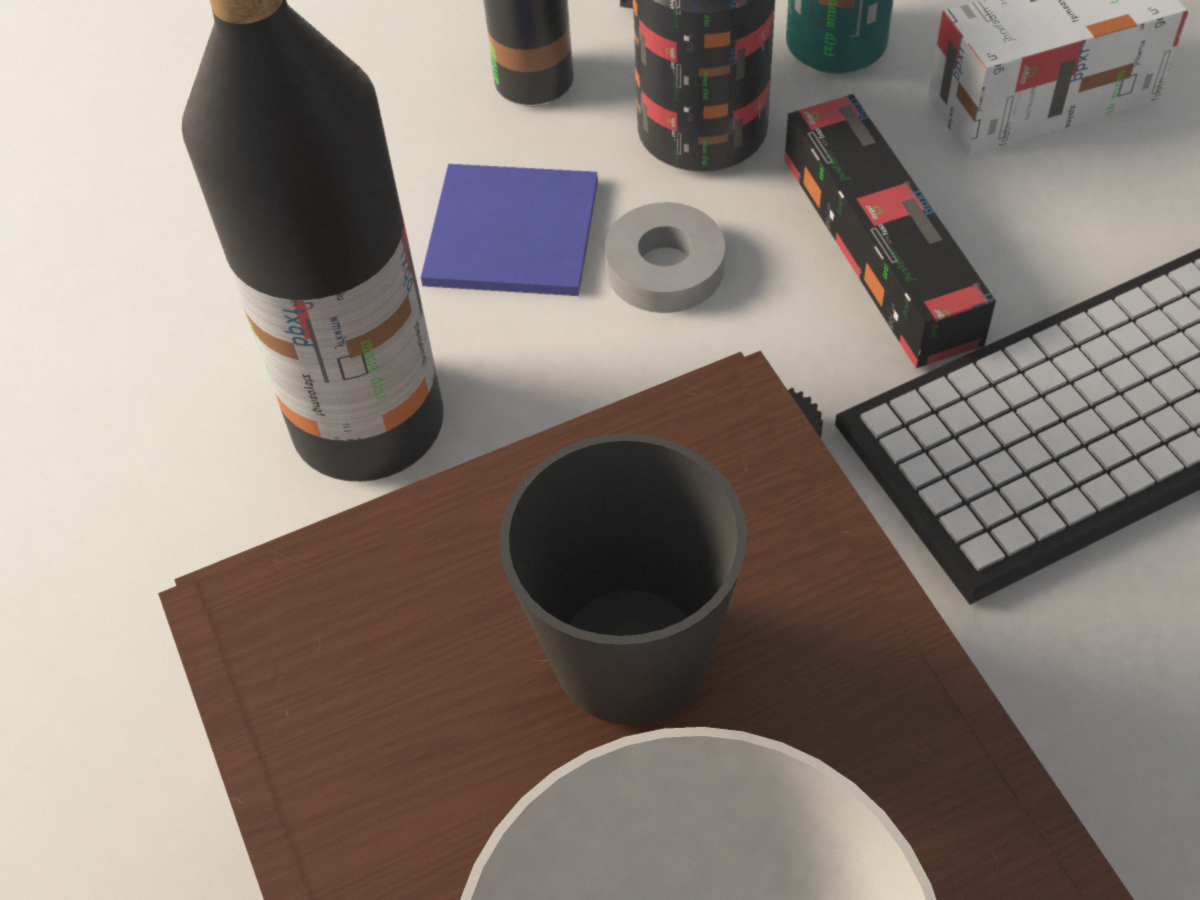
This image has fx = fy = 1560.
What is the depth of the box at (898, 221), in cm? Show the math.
Real span ≈ 5.8 cm
Edge pixels: (844, 255), (928, 203)
Apparent span = √((928 − 844)² + (255 − 203)²) = 99 px
Depth = focal length × real span / apparent span = 1560 × 5.8 / 99 = 91.4 cm
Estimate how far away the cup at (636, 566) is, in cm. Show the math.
Real span ≈ 9.6 cm
Edge pixels: (575, 443), (697, 687)
Apparent span = √((697 − 575)² + (687 − 443)²) = 273 px
Depth = focal length × real span / apparent span = 1560 × 9.6 / 273 = 54.9 cm
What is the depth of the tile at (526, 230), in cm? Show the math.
Real span ≈ 9.6 cm
Edge pixels: (433, 224), (588, 234)
Apparent span = √((588 − 433)² + (234 − 224)²) = 155 px
Depth = focal length × real span / apparent span = 1560 × 9.6 / 155 = 96.6 cm
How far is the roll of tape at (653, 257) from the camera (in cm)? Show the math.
Real span ≈ 7.0 cm
Edge pixels: (605, 257), (724, 257)
Apparent span = 724 − 605 = 119 px
Depth = focal length × real span / apparent span = 1560 × 7.0 / 119 = 91.8 cm
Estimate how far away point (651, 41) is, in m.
0.913
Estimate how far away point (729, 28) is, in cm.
88.9
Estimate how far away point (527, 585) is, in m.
0.519
